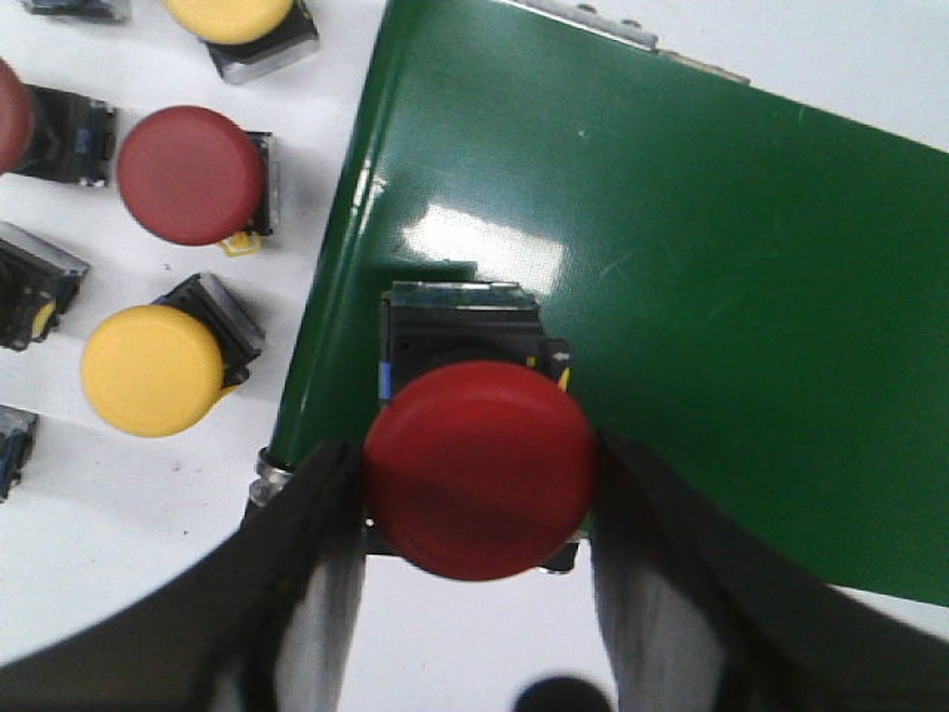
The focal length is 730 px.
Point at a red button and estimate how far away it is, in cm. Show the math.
Location: (482, 451)
Endpoints: (365, 470), (592, 470)
Span in the image = 592 - 365 = 227 px
Actual span: about 3.9 cm
Distance = focal length * actual span / span in the image = 730 * 3.9 / 227 = 12.5 cm
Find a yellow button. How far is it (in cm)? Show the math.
Location: (153, 364)
Endpoints: (152, 306), (152, 436)
Span in the image = 436 - 306 = 130 px
Actual span: about 3.8 cm
Distance = focal length * actual span / span in the image = 730 * 3.8 / 130 = 21.3 cm
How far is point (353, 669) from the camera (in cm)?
31.1
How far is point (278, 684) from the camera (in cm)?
7.4
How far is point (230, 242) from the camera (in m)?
0.241
